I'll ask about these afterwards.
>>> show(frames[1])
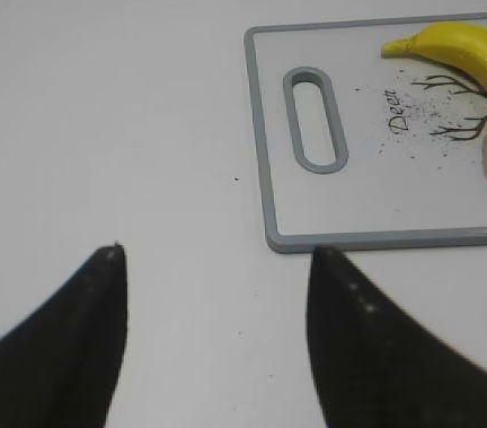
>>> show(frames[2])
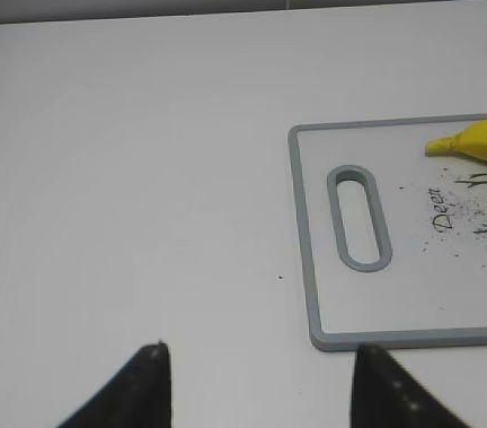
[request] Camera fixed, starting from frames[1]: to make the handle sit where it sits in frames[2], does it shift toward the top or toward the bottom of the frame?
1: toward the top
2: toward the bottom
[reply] 2: toward the bottom
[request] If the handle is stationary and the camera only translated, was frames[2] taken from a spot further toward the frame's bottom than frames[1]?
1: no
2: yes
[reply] 1: no
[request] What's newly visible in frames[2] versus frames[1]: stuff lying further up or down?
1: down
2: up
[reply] 2: up
